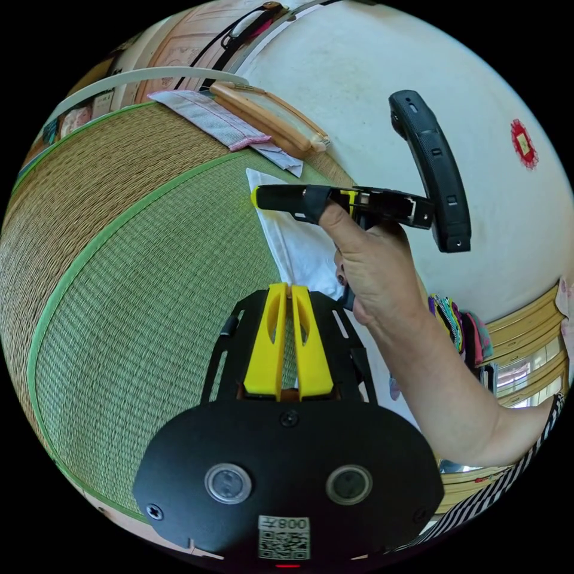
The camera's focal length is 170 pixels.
Quick one: depth of point (384,392)?
a) 40 cm
b) 25 cm
c) 65 cm
b)

Is point (289,171) located more distant from the camera compared to point (176,333)?
a) No
b) Yes
b)

How much is the distance from point (384,392) to point (289,171)?
a) 47 cm
b) 71 cm
c) 107 cm
a)

Along the viewing direction, how far away is point (271,356)?
a) 4 cm
b) 7 cm
c) 12 cm
d) 3 cm
b)

Of point (317,367) and point (241,205), which is a longer way from the camera?
a) point (317,367)
b) point (241,205)
b)

Estimate how far from the lens point (289,371) is.
a) 52 cm
b) 29 cm
c) 16 cm
d) 9 cm
c)

